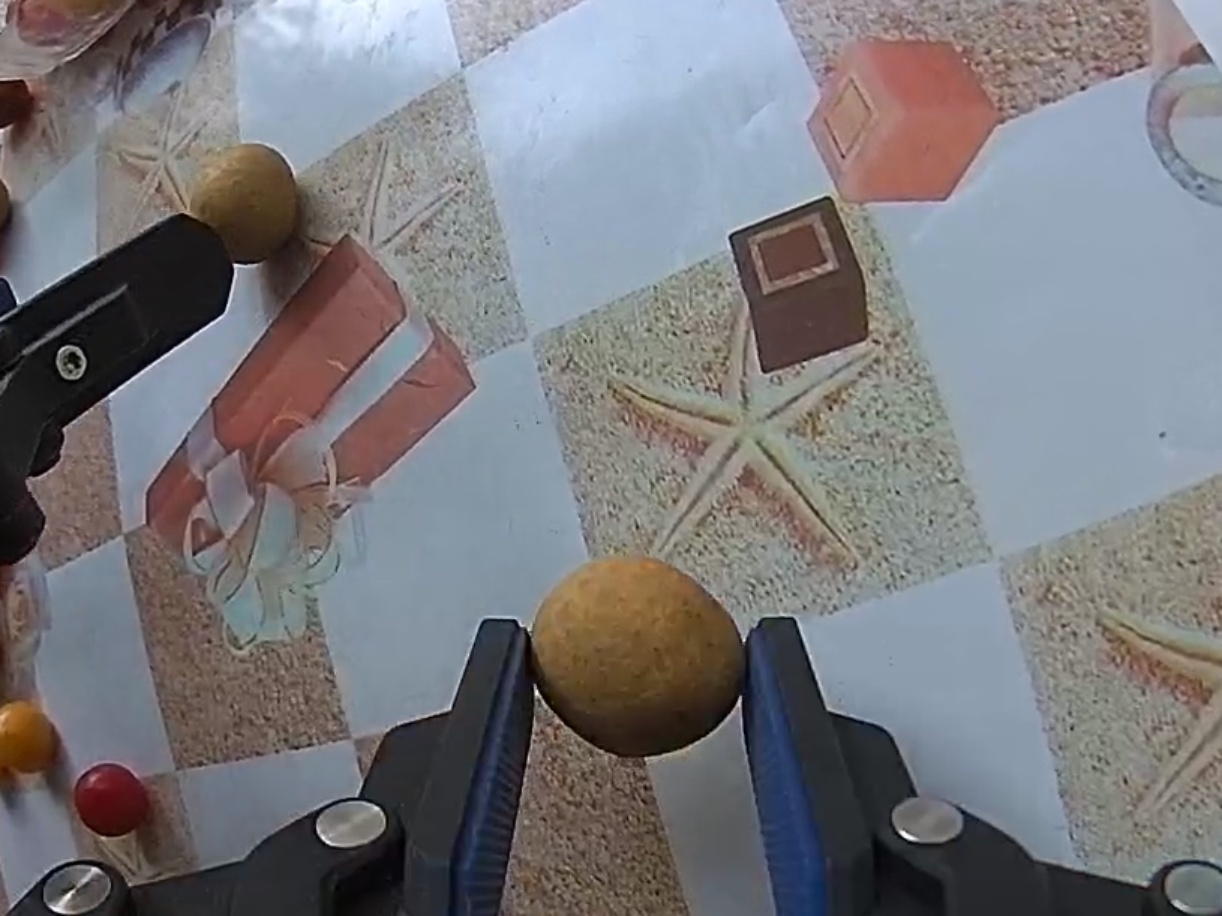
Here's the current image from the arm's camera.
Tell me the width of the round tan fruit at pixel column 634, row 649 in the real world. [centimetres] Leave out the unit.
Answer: 2.8
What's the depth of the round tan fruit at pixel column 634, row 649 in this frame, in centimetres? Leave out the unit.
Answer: 11.1
